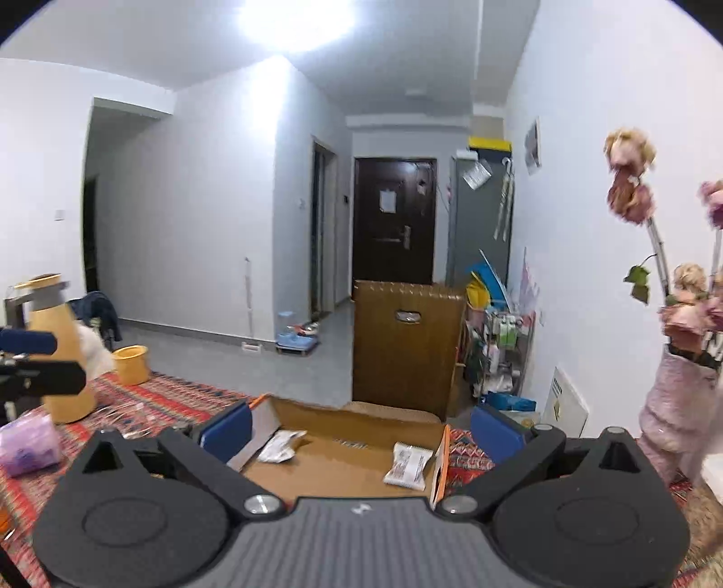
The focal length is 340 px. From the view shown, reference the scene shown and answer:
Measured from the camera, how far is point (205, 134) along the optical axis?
2564 millimetres

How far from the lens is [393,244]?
4635 millimetres

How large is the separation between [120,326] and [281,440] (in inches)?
156.45

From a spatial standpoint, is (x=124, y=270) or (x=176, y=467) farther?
(x=124, y=270)

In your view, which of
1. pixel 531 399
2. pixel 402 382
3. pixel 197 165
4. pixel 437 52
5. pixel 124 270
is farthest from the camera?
pixel 124 270

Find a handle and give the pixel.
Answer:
(13,310)

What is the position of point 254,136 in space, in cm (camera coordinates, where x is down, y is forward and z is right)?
(-164.5, 247.2, -93.9)

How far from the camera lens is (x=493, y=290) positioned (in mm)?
2371

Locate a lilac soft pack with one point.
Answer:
[27,446]

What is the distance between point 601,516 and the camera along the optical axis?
0.140 ft

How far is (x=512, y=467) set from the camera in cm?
6.7

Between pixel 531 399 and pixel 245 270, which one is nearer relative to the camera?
pixel 531 399

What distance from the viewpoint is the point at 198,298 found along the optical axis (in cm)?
303.3

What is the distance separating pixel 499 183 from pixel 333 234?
2214 mm

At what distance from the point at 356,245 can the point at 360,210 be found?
0.517m

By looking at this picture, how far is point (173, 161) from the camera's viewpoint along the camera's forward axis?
2.719 meters

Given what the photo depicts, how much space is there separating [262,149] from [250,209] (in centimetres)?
53.3

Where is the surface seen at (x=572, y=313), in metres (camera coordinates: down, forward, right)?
(-0.058, 1.208, 0.872)

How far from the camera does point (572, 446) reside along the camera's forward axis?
7.5cm
